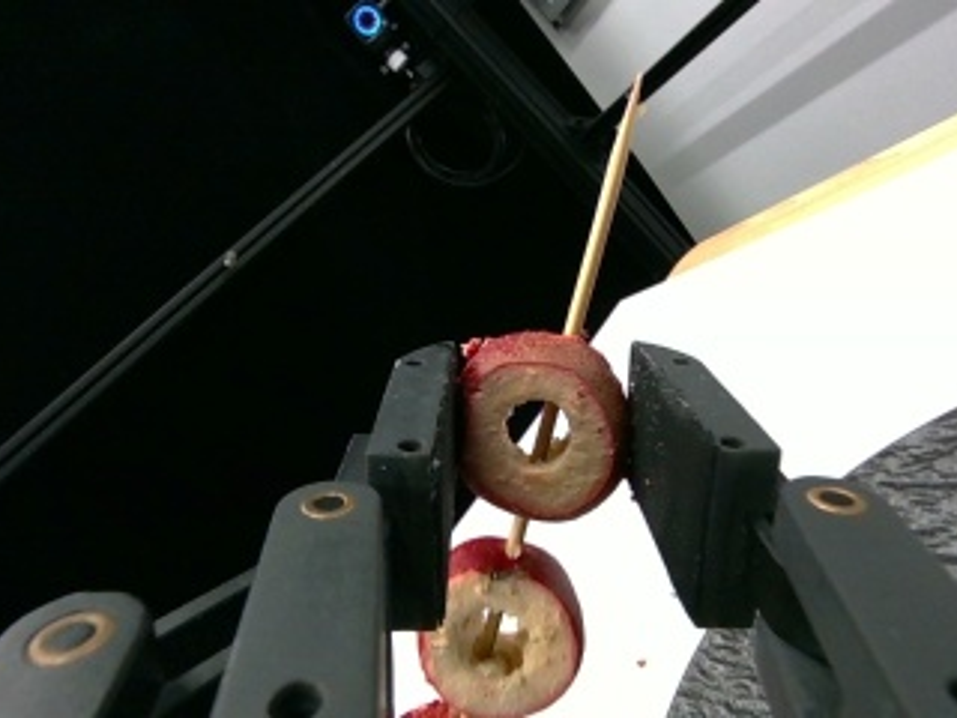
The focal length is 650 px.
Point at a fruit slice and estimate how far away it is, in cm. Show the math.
Position in the image: (527, 366)
Edges: (542, 333), (542, 519)
Size in the image = 519 - 333 = 186 px
True size ≈ 2.5 cm
Distance = focal length × true size / size in the image = 650 × 2.5 / 186 = 8.7 cm
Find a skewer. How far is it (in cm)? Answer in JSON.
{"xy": [488, 641], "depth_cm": 11.0}
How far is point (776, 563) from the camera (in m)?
0.07
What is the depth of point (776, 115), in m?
1.40
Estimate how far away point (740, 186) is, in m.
1.55
